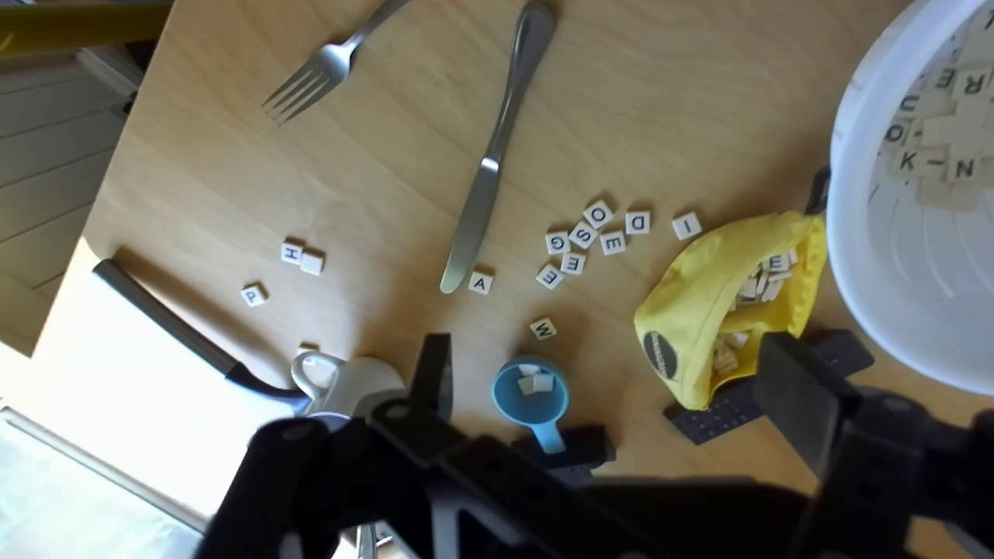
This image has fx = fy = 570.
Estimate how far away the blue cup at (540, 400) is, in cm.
52.5
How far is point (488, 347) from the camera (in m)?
0.55
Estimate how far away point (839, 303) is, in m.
0.47
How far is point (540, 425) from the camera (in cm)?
53.2
